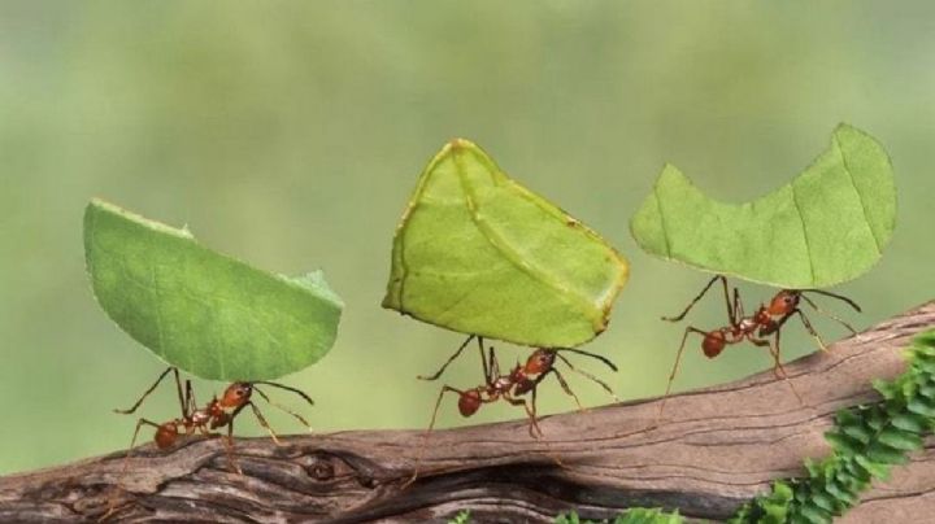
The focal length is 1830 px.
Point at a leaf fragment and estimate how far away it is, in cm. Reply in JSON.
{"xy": [781, 221], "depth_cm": 12.6}
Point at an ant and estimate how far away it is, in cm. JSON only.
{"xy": [511, 384], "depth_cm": 12.3}
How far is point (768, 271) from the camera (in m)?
0.125
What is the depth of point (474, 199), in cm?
11.3
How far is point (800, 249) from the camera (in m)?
0.126
